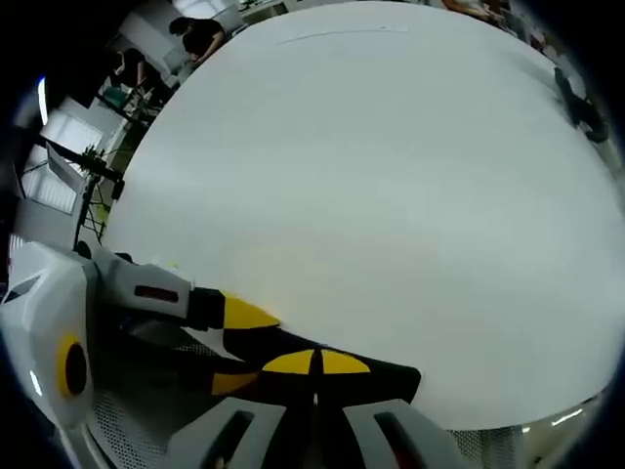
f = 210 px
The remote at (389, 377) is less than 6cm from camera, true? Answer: no
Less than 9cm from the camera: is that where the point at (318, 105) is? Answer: no
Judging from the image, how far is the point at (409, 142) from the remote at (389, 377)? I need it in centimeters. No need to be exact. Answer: 19cm
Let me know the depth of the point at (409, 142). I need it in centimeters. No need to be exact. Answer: 15cm
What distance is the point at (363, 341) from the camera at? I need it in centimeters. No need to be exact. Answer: 13cm
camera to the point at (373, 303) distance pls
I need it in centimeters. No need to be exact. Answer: 14cm
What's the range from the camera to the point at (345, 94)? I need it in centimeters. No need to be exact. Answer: 18cm
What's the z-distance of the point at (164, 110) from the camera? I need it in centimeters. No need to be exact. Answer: 40cm
